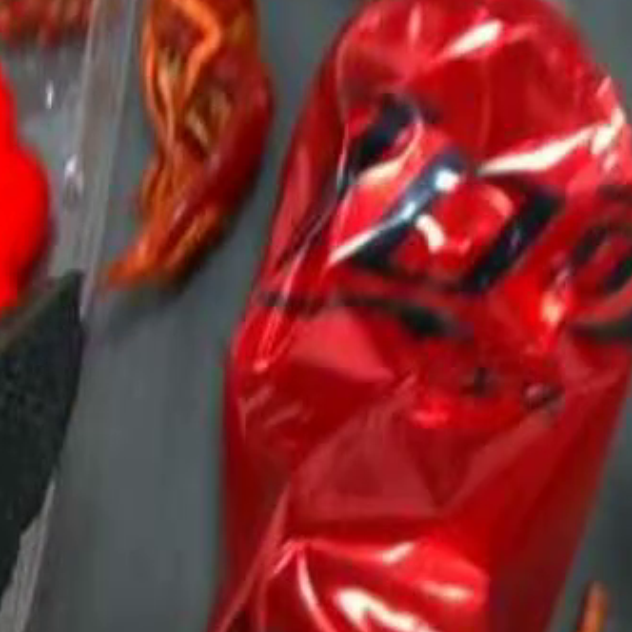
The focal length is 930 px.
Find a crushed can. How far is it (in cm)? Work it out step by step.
Pixel: (421, 412)
Edges: (224, 403), (589, 512)
Size in pixels = sqrt((589 - 224)^2 + (512 - 403)^2) = 381 px
Actual size ≈ 6.1 cm
Distance = focal length * actual size / size in pixels = 930 * 6.1 / 381 = 14.9 cm
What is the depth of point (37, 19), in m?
0.236
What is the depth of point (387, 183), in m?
0.162
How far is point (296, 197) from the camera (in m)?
0.172
